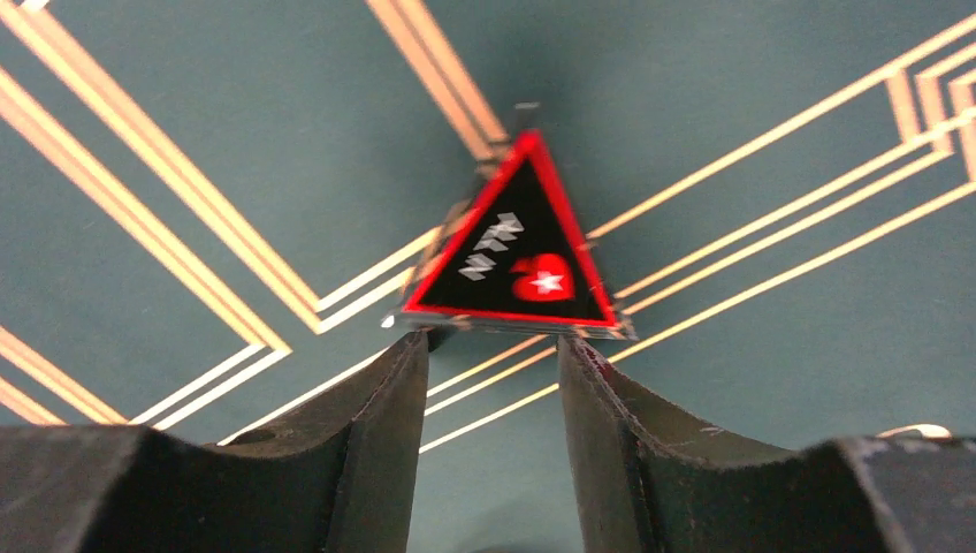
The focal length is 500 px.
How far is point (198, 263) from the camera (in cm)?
14.0
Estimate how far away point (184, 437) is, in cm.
17.5
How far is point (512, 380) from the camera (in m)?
0.158
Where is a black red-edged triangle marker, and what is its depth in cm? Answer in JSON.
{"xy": [513, 279], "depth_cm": 13.2}
